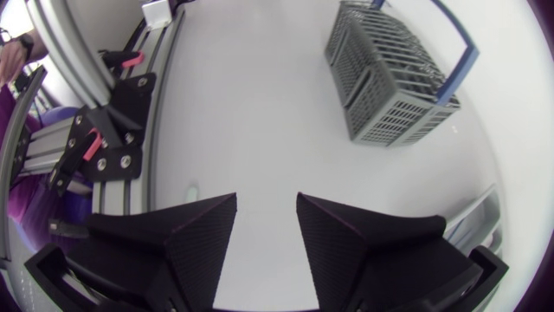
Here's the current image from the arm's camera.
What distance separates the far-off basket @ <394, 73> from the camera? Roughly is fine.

7 inches

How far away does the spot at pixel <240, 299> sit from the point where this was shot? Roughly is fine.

7 inches

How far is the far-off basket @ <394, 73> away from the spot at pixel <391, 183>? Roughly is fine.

6 inches

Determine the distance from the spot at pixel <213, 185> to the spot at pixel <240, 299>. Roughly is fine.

6 inches

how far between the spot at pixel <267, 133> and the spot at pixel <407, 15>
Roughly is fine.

36 inches

